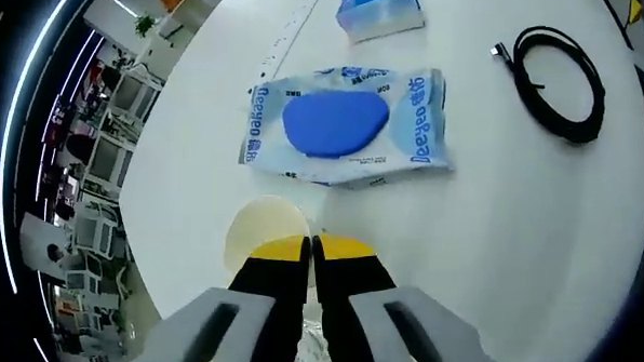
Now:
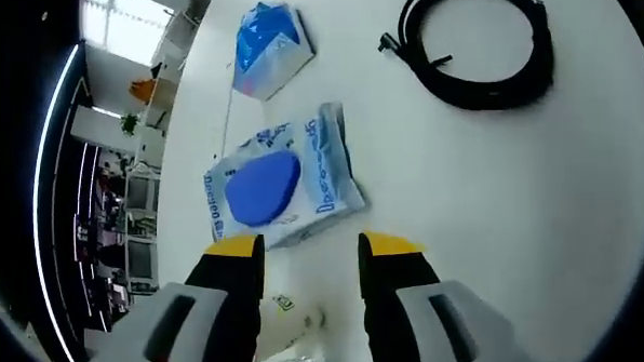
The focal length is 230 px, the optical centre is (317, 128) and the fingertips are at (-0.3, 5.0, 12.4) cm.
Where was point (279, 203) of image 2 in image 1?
[358, 142]
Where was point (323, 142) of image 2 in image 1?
[430, 100]
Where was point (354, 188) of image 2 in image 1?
[446, 152]
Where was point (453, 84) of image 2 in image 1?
[545, 109]
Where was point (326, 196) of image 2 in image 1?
[419, 149]
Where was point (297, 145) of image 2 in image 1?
[392, 93]
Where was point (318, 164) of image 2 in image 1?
[416, 118]
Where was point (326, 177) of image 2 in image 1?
[429, 132]
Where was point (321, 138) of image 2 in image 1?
[429, 96]
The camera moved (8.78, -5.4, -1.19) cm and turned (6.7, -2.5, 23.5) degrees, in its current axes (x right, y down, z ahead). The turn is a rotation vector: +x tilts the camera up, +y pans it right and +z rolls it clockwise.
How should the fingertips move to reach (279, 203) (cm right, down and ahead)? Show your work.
Same point in image 1: (358, 142)
Lens distortion: small
Without the rotation = (358, 142) rotated by (-6.7, 2.5, -23.5) degrees = (376, 149)
Parallax in x = 376 − 279 = 97 px
Pixels from centre = 376 − 317 = 59 px
Depth = (focal length × move right − pixels from centre × move ahead) ÷ parallax = (230 × 8.78 − 59 × (-1.19)) ÷ 97 = (2019.4 − (-70.21)) ÷ 97 = 2089.61 ÷ 97 = 21.5 cm
Right of the camera ≈ -3.8 cm
Down from the camera ≈ 7.4 cm
Offset = (right, down, depth) − fingertips = (-3.8, 7.4, 21.5) − (-0.3, 5.0, 12.4) = (-3.5, 2.4, 9.1) cm
Between the fingers? no
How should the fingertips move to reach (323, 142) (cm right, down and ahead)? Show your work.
Same point in image 1: (430, 100)
Lens distortion: too large to triangulate
Estimated depth ≈ 19.7 cm
Right of the camera = (x − centre x) × depth ÷ focal length = (323 − 317) × 19.7 ÷ 230 = 0.5 cm
Down from the camera = (y − centre y) × depth ÷ focal length = (142 − 128) × 19.7 ÷ 230 = 1.2 cm
Offset = (right, down, depth) − fingertips = (0.5, 1.2, 19.7) − (-0.3, 5.0, 12.4) = (0.8, -3.8, 7.3) cm
Between the fingers? no
